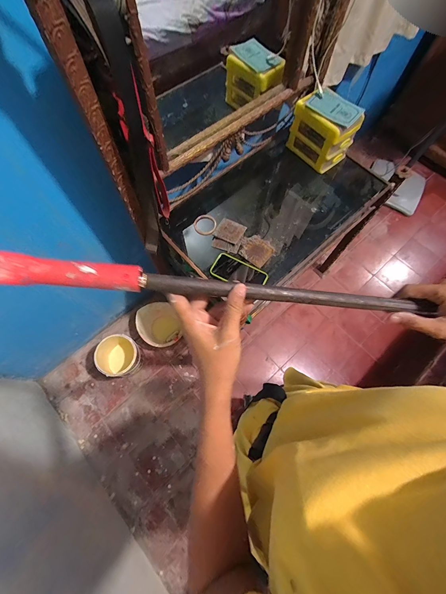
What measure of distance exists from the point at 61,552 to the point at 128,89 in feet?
3.924

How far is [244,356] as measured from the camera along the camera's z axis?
134.2cm

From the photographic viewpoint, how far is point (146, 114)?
0.576m

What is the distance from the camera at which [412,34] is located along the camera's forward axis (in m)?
1.114

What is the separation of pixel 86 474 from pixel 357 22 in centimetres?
188.0

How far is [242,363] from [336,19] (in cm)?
127.4

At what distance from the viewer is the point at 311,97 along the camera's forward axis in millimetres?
810

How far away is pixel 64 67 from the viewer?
16.72 inches

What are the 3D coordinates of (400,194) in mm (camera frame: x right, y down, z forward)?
(1109, -638, 1666)

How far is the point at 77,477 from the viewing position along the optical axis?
1.042 metres

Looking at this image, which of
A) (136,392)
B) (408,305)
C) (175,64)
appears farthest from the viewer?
(175,64)

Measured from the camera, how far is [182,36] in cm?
145.6

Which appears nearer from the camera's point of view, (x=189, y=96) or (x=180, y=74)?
(x=189, y=96)

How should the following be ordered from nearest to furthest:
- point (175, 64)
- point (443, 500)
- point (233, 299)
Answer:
point (443, 500) → point (233, 299) → point (175, 64)

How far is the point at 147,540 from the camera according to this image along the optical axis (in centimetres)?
107.4

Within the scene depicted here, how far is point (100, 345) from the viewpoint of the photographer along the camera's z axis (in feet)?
3.997

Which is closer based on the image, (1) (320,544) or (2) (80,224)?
(1) (320,544)

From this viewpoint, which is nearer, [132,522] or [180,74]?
[132,522]

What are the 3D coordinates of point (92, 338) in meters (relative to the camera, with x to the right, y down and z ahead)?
(-0.643, 0.202, 1.316)

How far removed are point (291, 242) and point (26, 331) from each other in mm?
1077

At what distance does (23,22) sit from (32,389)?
1280mm

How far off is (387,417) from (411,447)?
33 mm

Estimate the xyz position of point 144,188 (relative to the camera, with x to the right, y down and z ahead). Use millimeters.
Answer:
(-200, -277, 683)
